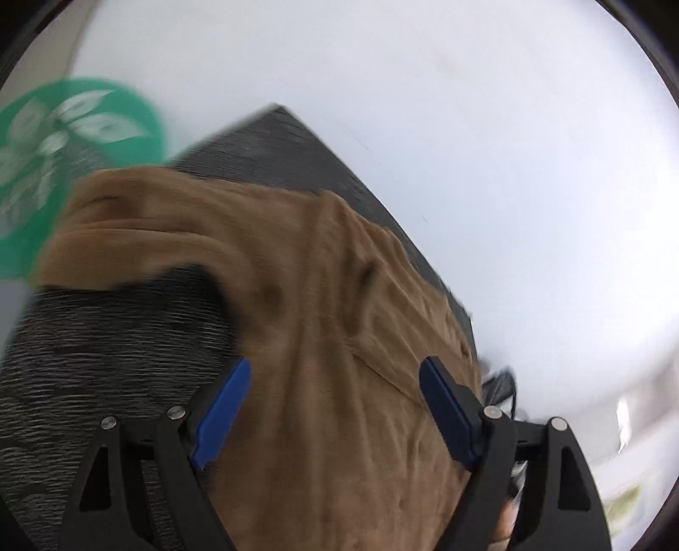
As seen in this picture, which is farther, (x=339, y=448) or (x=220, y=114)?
(x=220, y=114)

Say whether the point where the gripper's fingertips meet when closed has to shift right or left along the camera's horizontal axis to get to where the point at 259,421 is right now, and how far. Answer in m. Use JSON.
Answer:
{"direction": "left", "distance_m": 0.046}

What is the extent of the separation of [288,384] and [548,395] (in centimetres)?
198.7

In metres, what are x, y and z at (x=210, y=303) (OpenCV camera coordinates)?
(-0.080, 0.009, 0.155)

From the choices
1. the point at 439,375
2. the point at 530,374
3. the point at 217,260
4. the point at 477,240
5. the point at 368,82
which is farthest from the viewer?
the point at 530,374

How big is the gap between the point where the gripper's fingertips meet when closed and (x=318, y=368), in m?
0.07

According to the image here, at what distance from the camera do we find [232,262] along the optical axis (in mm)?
166

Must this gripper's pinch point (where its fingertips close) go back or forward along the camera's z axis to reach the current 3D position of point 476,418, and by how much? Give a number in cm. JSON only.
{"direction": "back", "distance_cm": 6.2}

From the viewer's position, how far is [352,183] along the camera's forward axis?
0.42 meters

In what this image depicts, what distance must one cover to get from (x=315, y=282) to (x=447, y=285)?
1.747 ft

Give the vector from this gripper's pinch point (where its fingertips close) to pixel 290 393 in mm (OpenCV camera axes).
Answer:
(-30, 37, 35)

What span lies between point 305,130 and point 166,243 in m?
0.35

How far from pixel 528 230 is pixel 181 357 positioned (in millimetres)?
680

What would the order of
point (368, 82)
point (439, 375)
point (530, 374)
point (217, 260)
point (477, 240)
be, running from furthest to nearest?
1. point (530, 374)
2. point (477, 240)
3. point (368, 82)
4. point (217, 260)
5. point (439, 375)

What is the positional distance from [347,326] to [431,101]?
41.1cm

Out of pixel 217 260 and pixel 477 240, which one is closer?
pixel 217 260

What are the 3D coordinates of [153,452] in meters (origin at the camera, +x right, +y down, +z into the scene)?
(-0.057, 0.051, 0.055)

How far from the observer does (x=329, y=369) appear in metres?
0.20

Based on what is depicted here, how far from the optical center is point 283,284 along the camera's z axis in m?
0.20

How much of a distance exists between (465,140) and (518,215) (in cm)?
22.2

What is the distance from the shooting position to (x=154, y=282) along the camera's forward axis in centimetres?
12.9

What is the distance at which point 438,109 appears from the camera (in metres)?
0.35

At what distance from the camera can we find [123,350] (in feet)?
0.33

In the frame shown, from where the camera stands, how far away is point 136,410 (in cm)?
9.5

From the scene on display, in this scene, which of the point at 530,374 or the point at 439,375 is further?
the point at 530,374

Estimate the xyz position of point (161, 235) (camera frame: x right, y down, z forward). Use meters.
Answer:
(-0.103, -0.032, 0.128)

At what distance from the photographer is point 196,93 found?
36.4 cm
